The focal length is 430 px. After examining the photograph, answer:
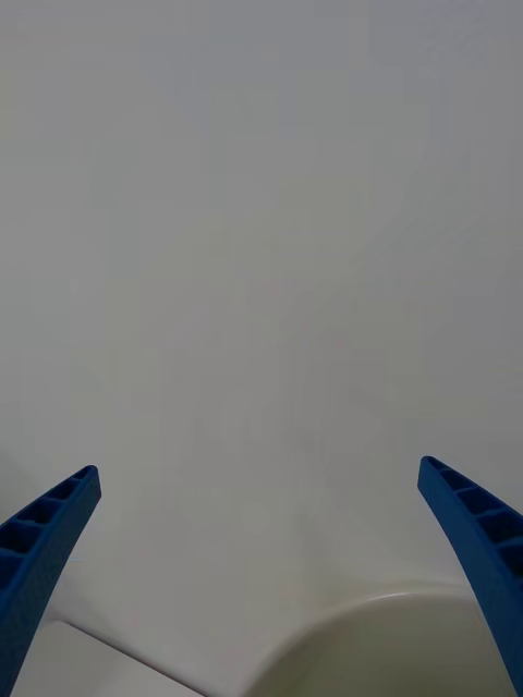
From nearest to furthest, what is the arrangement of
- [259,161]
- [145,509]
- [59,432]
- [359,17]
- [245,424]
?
1. [359,17]
2. [259,161]
3. [245,424]
4. [145,509]
5. [59,432]

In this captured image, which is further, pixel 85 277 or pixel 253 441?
pixel 85 277

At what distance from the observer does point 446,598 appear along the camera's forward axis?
211 millimetres

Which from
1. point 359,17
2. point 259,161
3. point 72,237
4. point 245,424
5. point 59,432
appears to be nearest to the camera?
point 359,17

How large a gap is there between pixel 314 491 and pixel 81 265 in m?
0.231

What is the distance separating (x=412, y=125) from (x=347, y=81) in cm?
3.7

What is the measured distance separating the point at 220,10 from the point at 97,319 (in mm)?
214

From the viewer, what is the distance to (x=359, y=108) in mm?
195

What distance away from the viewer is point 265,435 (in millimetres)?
273

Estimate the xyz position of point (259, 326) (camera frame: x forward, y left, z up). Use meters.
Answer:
(0.255, 0.000, 0.014)

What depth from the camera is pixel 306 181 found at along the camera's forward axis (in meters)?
0.216

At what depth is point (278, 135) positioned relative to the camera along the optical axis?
0.713 feet

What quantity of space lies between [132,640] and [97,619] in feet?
0.178

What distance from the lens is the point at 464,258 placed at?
0.617 feet

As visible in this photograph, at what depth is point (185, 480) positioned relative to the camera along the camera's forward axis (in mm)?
327

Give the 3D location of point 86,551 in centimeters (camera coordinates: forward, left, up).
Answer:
(44.0, 18.0, -21.0)

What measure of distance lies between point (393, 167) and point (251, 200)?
0.253 feet

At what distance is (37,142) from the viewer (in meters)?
0.303

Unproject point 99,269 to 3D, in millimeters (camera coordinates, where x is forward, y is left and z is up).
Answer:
(310, 117, 58)

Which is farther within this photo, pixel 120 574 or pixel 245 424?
pixel 120 574

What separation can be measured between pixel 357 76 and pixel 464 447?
0.593ft

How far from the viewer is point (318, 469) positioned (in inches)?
10.18

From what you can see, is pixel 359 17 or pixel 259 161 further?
pixel 259 161
